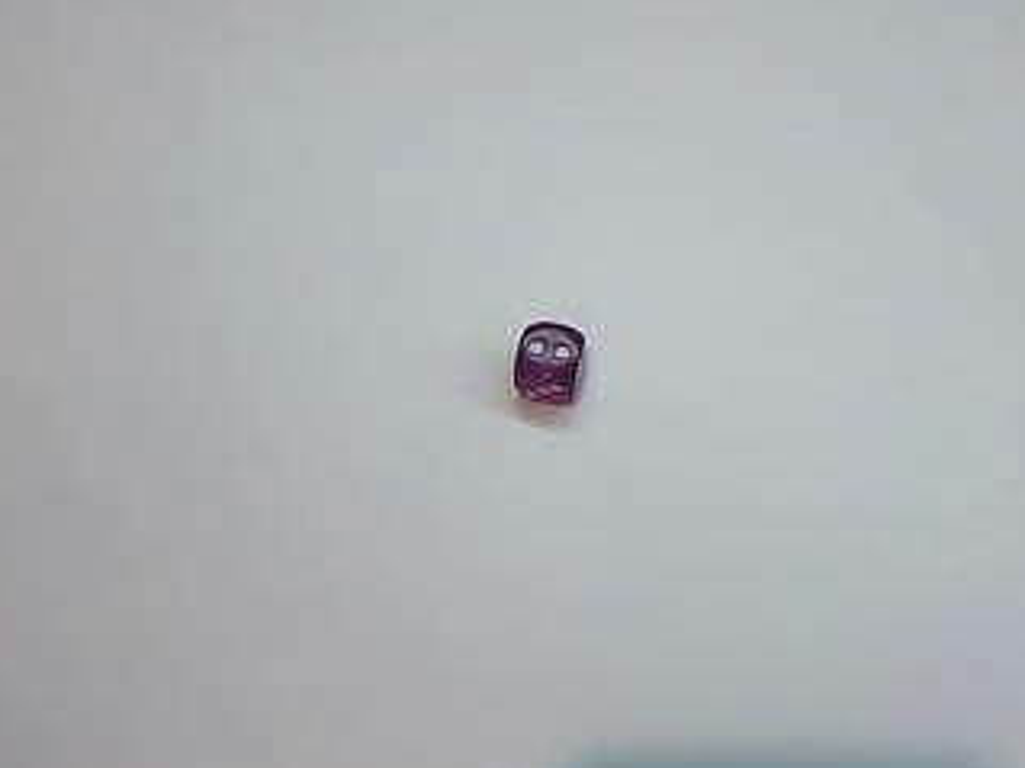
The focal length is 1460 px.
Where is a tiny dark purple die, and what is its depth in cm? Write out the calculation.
Pixel: (551, 345)
Endpoints: (542, 399), (554, 323)
Apparent size = sqrt((554 - 542)**2 + (399 - 323)**2) = 77 px
True size ~ 1.5 cm
Distance from the camera = focal length * true size / apparent size = 1460 * 1.5 / 77 = 28.4 cm
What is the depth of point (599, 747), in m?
0.248
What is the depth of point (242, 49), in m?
0.318
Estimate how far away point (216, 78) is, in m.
0.314
